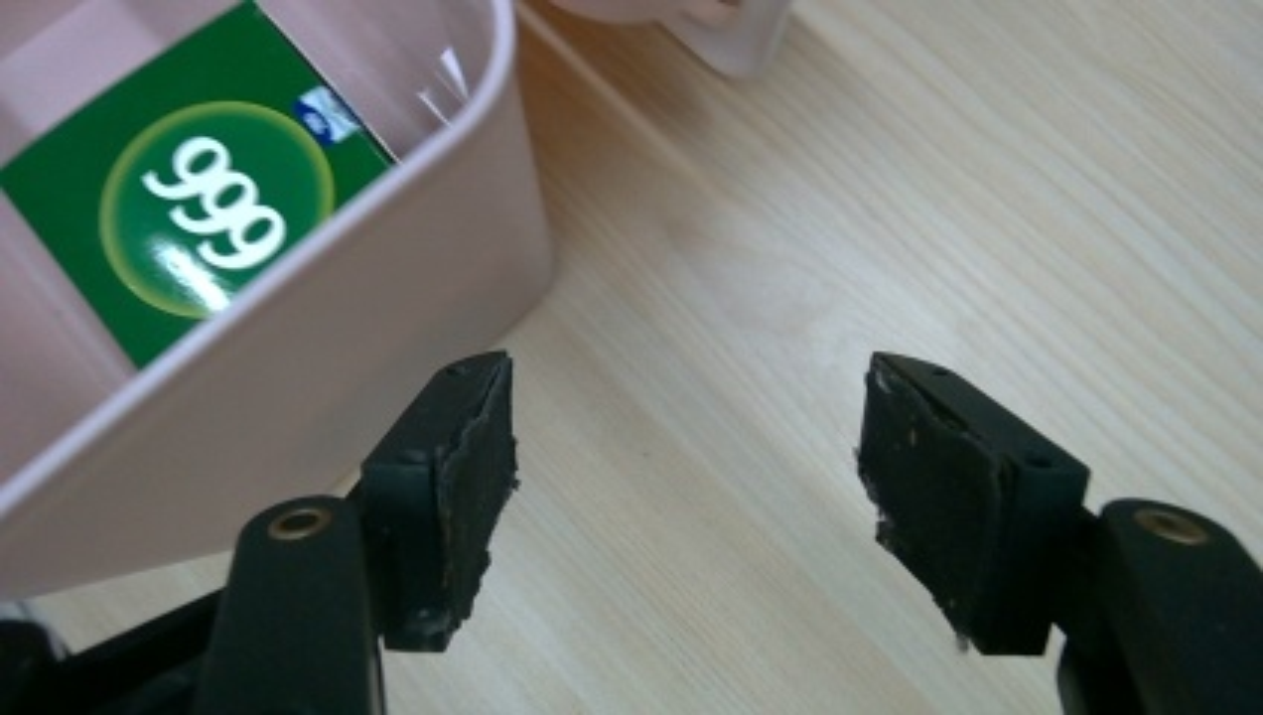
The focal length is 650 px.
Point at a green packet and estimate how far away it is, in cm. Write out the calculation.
Pixel: (186, 177)
Edges: (65, 273), (319, 81)
Size in the image = √((319 − 65)² + (273 − 81)²) = 318 px
Real size ≈ 7.3 cm
Depth = focal length × real size / size in the image = 650 × 7.3 / 318 = 14.9 cm
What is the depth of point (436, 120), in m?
0.240
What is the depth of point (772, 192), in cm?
23.9
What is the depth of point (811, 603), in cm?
21.5
